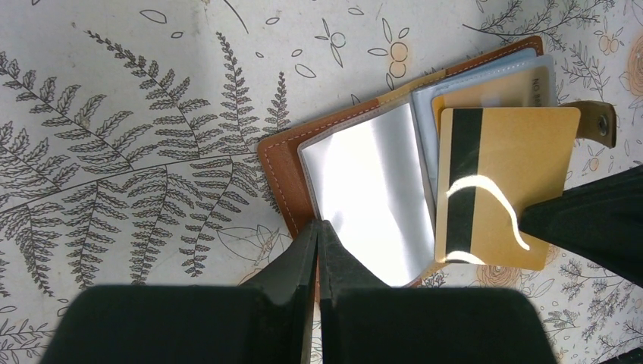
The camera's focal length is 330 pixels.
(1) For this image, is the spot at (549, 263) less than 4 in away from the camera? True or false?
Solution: False.
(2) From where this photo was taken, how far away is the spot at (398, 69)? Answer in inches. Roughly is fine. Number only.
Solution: 6
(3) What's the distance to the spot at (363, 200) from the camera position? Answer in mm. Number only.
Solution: 157
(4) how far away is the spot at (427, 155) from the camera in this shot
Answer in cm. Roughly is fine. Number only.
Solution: 16
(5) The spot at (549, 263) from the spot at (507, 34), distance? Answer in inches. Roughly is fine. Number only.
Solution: 6
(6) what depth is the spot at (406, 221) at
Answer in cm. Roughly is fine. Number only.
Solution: 17
